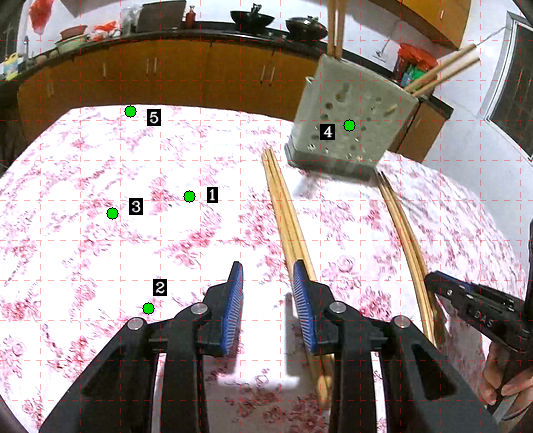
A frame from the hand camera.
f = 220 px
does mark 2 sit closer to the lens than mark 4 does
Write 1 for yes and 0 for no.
1
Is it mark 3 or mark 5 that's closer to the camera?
Mark 3 is nearer.
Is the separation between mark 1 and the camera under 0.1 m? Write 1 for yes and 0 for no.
0
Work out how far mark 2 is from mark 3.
Estimated: 0.097 m.
